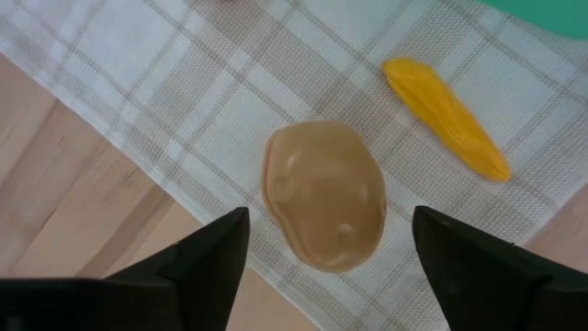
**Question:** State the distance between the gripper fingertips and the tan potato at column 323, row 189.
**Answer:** About 15 mm

